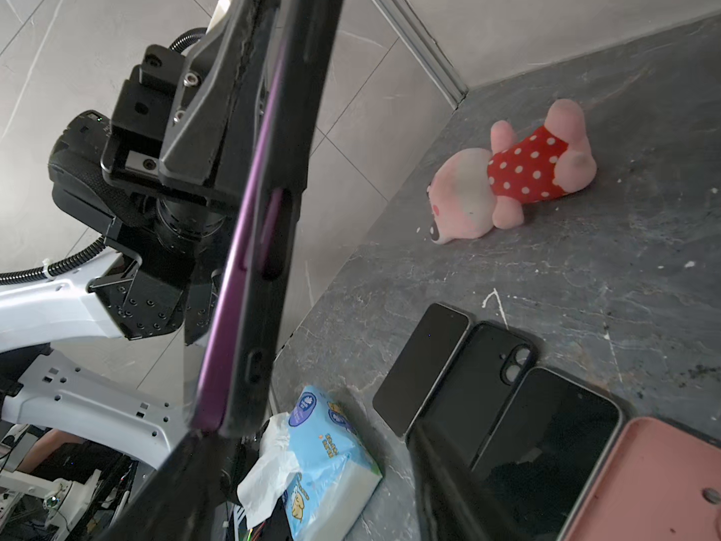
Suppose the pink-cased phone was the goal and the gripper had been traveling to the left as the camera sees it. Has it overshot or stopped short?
overshot

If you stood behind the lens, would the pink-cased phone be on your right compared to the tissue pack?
yes

